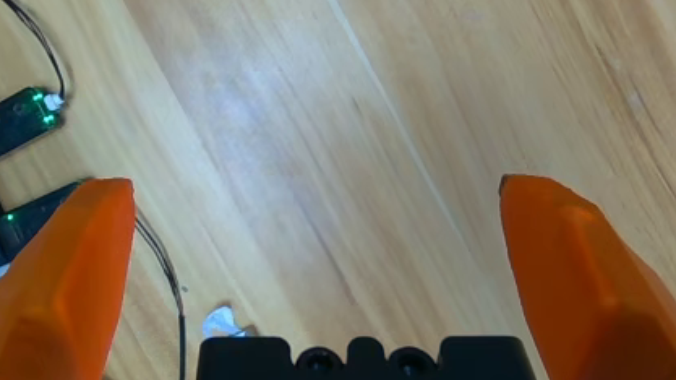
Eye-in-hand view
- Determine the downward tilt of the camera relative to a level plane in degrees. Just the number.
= 80
